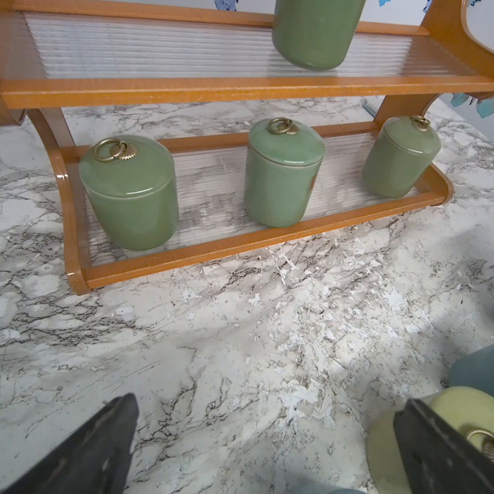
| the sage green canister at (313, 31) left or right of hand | right |
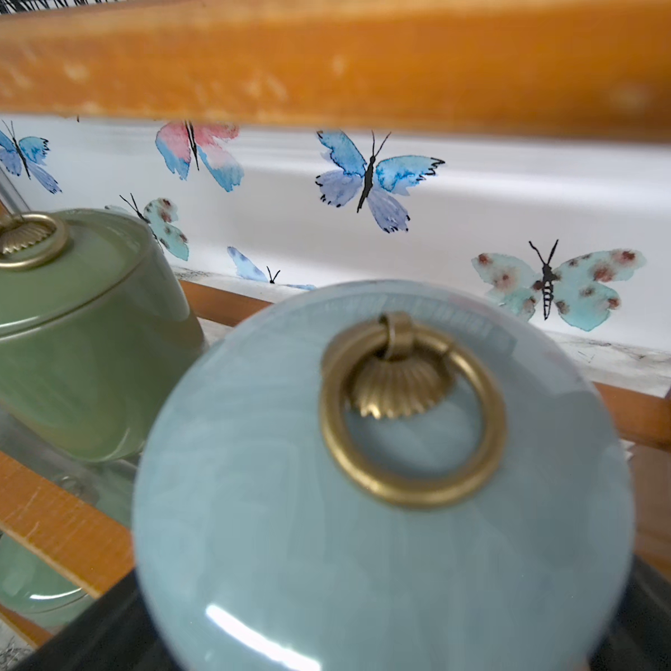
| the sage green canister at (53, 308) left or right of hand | left |
